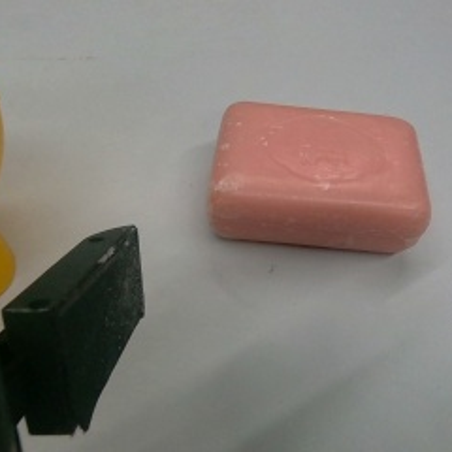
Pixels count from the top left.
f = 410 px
For my lab report, what is the width of the soap located at (321, 176)?
(A) 7.3 cm (B) 1.8 cm (C) 0.9 cm (D) 3.6 cm

A

Give me the range from the camera to the soap located at (321, 176).
(A) 13.8 cm (B) 9.8 cm

A

